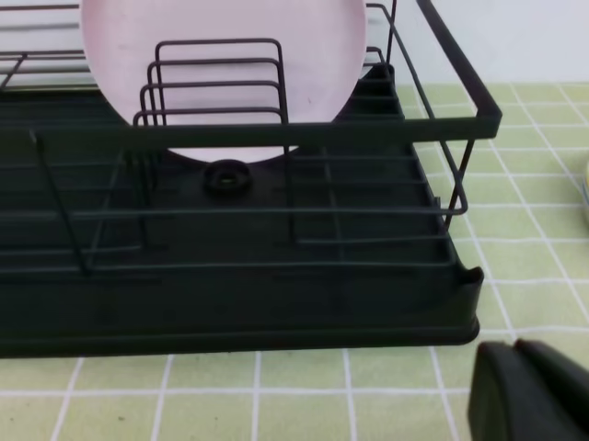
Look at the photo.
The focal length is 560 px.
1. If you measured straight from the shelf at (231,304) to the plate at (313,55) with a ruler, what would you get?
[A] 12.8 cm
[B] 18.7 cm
B
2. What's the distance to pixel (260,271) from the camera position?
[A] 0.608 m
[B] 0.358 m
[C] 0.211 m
B
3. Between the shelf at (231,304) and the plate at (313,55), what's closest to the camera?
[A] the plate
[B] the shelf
B
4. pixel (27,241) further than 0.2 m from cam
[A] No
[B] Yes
B
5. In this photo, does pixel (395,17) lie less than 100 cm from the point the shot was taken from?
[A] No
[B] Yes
B
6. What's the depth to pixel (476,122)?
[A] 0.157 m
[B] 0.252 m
B
